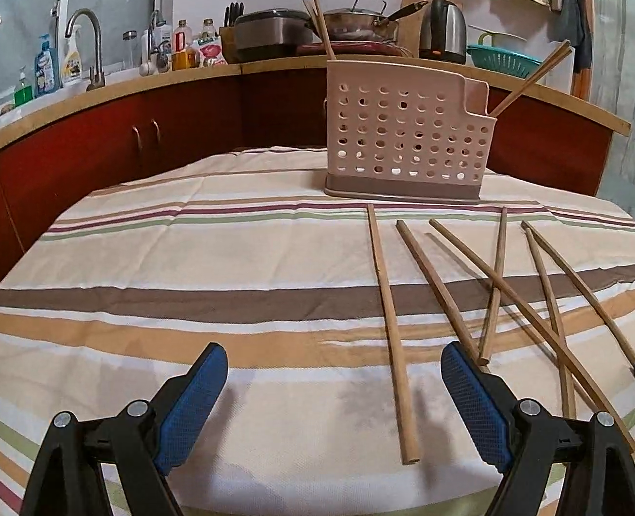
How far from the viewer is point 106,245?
0.838 feet

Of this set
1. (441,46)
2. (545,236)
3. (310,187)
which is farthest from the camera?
(441,46)

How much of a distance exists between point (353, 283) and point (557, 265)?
20.2 cm

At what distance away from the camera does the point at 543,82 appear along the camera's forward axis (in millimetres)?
704

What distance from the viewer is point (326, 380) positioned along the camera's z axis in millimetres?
143

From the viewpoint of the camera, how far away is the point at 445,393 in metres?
0.13

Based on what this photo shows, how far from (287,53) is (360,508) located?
120.3 centimetres

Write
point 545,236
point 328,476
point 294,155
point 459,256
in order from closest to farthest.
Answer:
point 328,476
point 459,256
point 545,236
point 294,155

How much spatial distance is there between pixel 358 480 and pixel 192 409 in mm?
75

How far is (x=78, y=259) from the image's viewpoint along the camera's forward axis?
0.24 meters

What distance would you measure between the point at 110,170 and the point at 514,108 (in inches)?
38.27

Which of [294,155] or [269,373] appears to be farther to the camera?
[294,155]

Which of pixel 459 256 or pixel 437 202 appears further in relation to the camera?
pixel 437 202

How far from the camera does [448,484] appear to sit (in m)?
0.09

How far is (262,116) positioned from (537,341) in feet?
3.21

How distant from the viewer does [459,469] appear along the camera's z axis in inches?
3.82

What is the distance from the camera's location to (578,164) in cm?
49.6

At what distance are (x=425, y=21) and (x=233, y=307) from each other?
0.92 metres

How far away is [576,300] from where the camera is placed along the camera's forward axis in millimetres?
177

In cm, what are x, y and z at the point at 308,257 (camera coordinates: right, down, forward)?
(-0.7, -0.1, 23.1)

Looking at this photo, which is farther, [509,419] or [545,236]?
[545,236]

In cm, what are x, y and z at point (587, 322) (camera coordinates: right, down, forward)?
(20.8, 4.8, 15.7)

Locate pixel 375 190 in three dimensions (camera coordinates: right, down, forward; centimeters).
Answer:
(6.3, -7.4, 31.6)
